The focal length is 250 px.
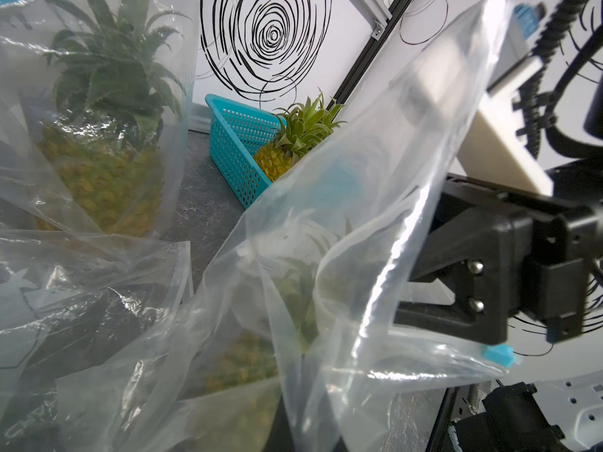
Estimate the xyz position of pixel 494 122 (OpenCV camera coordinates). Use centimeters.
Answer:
(8.2, -4.1, 10.8)

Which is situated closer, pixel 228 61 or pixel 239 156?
pixel 239 156

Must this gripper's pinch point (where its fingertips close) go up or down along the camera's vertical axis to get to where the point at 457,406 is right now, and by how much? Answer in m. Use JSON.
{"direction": "down", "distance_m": 0.258}

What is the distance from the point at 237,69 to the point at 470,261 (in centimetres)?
62.0

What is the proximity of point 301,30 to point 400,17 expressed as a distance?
302 mm

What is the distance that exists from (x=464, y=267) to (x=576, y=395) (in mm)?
368

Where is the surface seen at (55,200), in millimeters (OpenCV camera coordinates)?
(-193, -19, 199)

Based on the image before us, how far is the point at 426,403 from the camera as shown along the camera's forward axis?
1.439 feet

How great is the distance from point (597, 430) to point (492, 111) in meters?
0.428

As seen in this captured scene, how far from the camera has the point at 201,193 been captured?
1.507 ft

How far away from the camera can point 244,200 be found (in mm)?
489

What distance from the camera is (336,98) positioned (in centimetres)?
81.5

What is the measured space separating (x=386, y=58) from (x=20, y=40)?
80.8 cm

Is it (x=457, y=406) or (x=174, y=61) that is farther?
(x=457, y=406)

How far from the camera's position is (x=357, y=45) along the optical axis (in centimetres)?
72.4

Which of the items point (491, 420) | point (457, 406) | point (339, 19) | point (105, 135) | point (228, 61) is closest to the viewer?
point (105, 135)

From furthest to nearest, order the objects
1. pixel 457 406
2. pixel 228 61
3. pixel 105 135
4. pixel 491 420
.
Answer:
pixel 228 61 > pixel 457 406 > pixel 491 420 > pixel 105 135

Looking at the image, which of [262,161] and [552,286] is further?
[262,161]

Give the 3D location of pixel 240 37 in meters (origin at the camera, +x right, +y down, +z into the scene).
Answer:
(-0.129, -0.369, 0.532)

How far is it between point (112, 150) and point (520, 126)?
27.1 cm

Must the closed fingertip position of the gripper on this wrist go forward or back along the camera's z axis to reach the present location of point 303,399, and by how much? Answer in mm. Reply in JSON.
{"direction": "back", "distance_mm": 24}

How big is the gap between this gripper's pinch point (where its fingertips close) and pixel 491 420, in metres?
0.445

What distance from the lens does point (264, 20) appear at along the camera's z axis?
534mm

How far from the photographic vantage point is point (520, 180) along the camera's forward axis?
126mm

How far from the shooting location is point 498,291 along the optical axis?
0.115 meters

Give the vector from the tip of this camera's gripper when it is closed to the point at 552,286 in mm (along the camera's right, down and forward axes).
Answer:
(108, -27, 14)

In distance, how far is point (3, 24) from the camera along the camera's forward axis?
0.384ft
